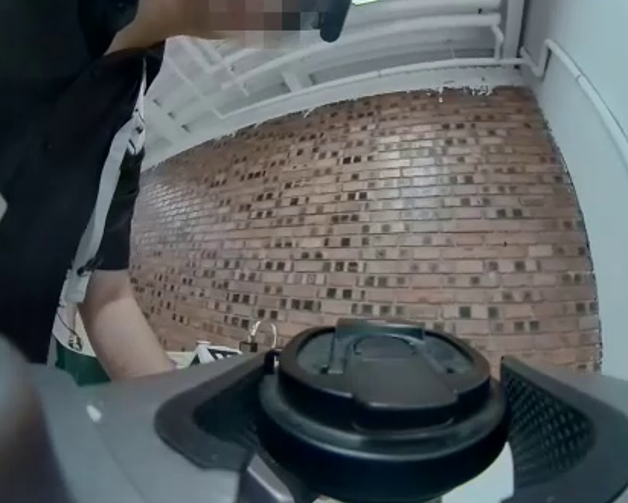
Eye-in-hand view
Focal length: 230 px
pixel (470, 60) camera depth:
34 inches
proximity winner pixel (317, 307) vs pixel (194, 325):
Pixel (317, 307)
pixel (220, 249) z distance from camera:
56 inches
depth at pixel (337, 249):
41 inches
